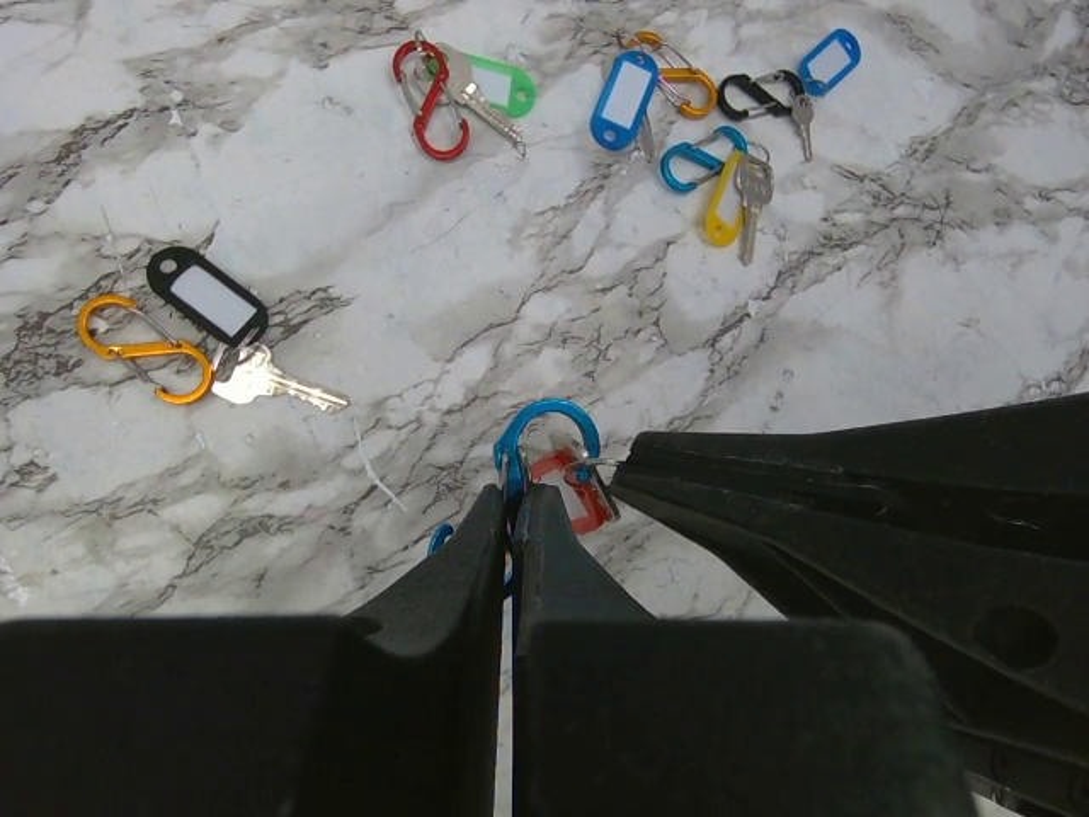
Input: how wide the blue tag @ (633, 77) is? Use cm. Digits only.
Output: 2.1
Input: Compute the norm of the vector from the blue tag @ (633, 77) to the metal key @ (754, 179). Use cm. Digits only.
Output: 7.6
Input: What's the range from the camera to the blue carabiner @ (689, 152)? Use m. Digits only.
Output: 0.316
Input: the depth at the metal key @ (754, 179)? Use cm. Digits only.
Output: 32.6
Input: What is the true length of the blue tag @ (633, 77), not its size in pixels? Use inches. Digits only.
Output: 1.9
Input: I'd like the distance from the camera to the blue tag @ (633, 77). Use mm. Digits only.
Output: 310
